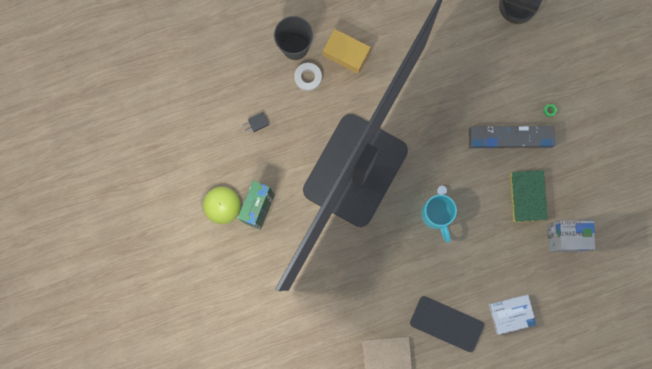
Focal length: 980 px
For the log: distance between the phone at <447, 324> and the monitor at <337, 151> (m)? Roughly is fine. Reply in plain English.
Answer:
Straight-line distance, the phone at <447, 324> to the monitor at <337, 151>: 0.5 m.
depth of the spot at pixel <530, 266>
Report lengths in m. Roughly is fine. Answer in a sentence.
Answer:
The spot at pixel <530, 266> is at a depth of 2.2 m.
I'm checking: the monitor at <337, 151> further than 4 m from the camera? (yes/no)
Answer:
no
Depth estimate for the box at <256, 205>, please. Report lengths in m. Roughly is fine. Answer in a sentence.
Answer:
The box at <256, 205> has a depth from the camera of 2.0 m.
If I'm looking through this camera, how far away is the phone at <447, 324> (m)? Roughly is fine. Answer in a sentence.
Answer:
The phone at <447, 324> has a depth from the camera of 2.2 m.
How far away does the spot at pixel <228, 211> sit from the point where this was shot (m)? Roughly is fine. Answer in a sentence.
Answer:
In camera coordinates, the spot at pixel <228, 211> has a depth of 2.1 m.
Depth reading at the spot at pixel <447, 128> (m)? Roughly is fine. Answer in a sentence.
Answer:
The camera sees the spot at pixel <447, 128> at a depth of 2.2 m.
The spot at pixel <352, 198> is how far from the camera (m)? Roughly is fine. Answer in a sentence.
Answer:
From the lens, the spot at pixel <352, 198> is about 2.2 m away.
